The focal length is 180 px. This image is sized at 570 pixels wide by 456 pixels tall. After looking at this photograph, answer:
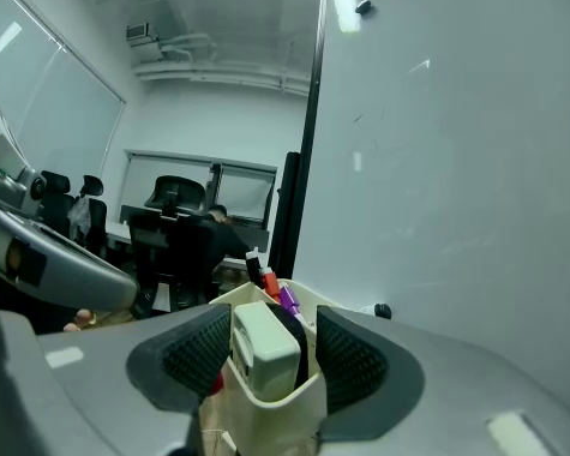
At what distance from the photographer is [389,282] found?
0.125 m

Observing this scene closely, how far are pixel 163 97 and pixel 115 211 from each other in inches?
68.67

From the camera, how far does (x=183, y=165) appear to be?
6.834 ft

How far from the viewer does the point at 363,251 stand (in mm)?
149

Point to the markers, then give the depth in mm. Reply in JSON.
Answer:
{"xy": [271, 285], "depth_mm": 180}

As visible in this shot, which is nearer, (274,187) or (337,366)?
(337,366)

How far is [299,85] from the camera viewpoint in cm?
186.4

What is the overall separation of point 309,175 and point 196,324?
0.199 metres

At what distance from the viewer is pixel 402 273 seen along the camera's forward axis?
0.118 meters

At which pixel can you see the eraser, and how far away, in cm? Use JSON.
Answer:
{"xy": [262, 357], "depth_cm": 7.2}

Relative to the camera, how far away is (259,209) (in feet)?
7.583

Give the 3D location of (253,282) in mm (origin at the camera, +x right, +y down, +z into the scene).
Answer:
(-33, 58, 186)

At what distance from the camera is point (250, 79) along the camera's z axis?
180.9 centimetres

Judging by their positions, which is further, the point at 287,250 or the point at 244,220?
the point at 244,220

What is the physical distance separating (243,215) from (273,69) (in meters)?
1.864

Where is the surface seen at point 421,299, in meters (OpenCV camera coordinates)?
(0.093, 0.049, 0.104)

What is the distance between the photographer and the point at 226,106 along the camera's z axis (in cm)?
201.1

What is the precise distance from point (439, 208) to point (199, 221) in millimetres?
950

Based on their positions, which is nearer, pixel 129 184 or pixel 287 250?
pixel 287 250

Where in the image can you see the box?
[275, 418]
